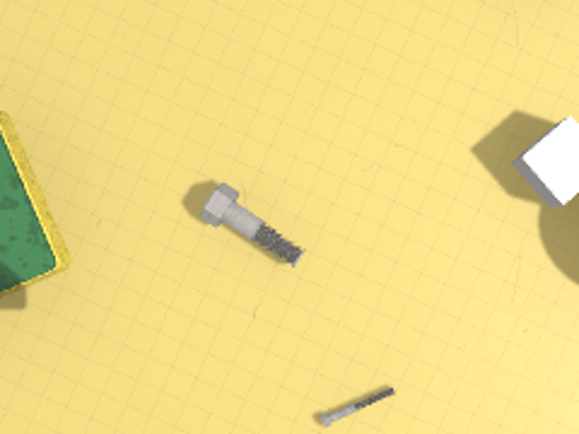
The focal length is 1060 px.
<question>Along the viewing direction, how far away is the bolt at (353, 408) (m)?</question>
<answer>Depth: 0.357 m.</answer>
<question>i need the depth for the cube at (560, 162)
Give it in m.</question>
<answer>Around 0.340 m.</answer>
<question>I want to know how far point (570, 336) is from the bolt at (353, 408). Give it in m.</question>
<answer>Roughly 0.078 m.</answer>
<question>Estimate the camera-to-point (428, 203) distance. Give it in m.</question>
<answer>Looks like 0.362 m.</answer>
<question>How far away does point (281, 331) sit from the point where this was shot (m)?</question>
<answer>It's about 0.362 m away.</answer>
